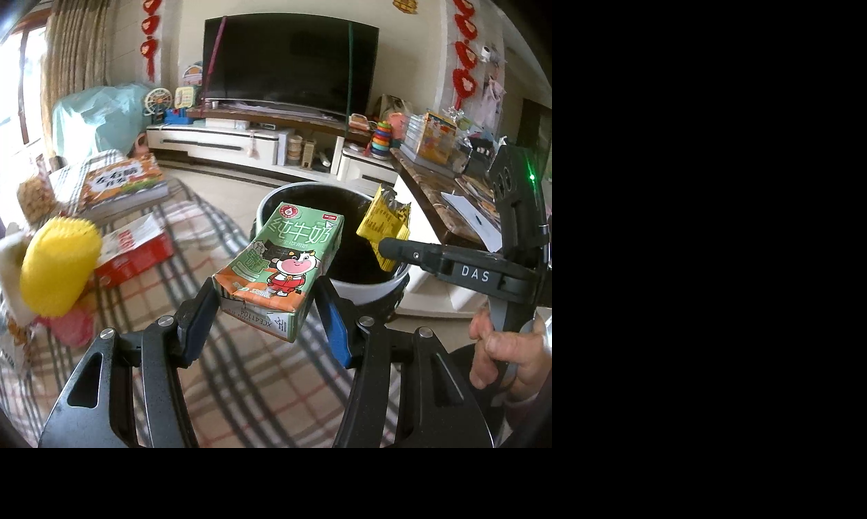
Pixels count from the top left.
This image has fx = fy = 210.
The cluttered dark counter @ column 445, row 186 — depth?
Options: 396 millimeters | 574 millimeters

574 millimeters

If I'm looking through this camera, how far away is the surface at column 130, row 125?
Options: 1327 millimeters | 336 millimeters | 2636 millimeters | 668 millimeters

1327 millimeters

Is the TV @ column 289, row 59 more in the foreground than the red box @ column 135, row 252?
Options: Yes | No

No

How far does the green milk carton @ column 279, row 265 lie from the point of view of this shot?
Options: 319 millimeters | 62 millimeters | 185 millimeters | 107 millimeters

107 millimeters

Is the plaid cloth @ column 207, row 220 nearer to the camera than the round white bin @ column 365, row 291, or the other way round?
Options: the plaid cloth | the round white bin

the round white bin

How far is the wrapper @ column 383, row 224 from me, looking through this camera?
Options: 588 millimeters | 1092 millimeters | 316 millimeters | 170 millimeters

170 millimeters

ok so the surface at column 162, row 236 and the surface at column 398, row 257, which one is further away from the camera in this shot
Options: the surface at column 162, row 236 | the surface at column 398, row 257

the surface at column 162, row 236

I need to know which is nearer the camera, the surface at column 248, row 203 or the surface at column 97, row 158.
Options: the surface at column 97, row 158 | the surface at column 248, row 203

the surface at column 97, row 158

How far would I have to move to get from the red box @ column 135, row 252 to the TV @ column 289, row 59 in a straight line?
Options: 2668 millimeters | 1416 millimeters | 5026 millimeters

1416 millimeters

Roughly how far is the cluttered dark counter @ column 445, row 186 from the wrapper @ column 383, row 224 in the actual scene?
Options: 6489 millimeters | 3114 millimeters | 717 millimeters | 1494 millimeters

717 millimeters

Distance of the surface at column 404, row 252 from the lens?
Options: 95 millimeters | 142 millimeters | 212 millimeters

142 millimeters

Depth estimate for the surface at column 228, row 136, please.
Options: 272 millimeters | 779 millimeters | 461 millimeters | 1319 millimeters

1319 millimeters

